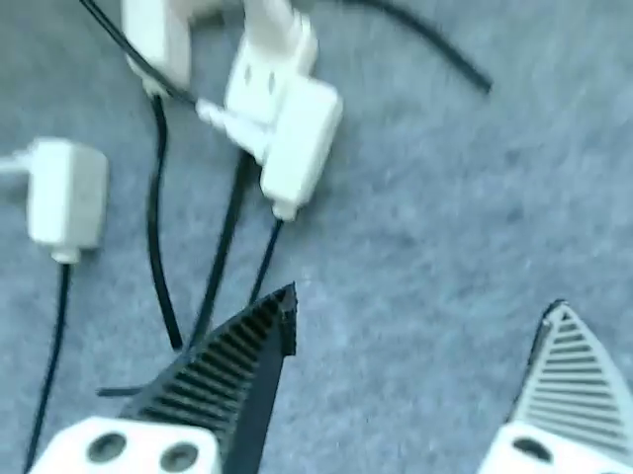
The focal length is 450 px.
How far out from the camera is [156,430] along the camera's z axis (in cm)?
7.6

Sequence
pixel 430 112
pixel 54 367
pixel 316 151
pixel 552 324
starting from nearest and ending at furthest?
pixel 552 324
pixel 316 151
pixel 430 112
pixel 54 367

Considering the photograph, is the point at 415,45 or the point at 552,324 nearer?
the point at 552,324

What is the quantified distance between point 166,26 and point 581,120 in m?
0.185

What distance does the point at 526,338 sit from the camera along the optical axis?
184 millimetres

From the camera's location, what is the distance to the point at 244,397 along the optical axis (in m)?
0.090

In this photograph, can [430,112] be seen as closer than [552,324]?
No

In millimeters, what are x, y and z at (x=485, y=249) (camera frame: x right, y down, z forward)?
(72, 5, 191)

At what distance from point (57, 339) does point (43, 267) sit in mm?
42

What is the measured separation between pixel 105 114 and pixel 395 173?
0.154m

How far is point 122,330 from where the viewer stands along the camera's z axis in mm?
224

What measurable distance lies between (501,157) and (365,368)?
10.9 centimetres

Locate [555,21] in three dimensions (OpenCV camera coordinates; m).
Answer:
(0.103, -0.093, 0.192)

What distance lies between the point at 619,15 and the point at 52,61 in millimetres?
277

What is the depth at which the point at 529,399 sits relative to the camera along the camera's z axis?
0.275ft

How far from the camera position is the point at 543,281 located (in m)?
0.184

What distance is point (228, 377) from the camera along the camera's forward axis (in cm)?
9.4

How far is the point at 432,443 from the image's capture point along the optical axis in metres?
0.187

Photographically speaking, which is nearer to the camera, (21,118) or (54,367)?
(54,367)

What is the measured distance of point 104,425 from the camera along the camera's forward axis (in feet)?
0.251

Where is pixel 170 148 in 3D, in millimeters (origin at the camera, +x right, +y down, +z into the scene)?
(-73, -45, 226)

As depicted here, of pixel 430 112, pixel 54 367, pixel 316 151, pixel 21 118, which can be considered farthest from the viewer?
pixel 21 118

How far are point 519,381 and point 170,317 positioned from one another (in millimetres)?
155
